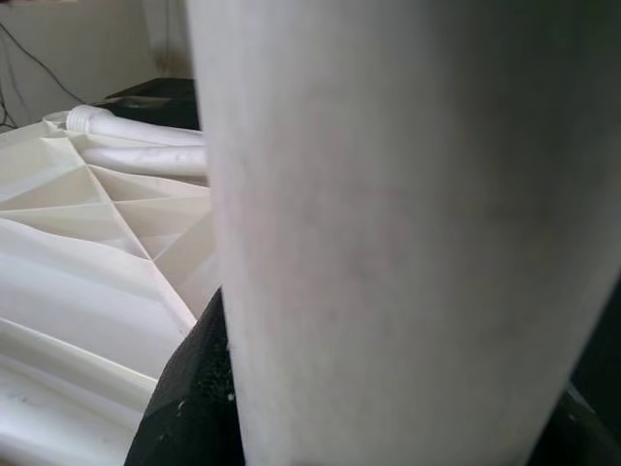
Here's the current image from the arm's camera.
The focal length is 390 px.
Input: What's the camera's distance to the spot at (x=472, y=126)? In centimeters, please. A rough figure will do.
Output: 4 centimeters
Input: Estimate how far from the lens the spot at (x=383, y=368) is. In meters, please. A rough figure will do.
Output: 0.05 meters
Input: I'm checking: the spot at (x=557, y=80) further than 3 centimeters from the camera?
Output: yes
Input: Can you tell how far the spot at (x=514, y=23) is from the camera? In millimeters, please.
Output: 38 millimeters
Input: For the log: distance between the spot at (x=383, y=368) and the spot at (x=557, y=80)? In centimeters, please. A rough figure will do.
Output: 4 centimeters
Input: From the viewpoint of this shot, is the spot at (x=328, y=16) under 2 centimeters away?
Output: no
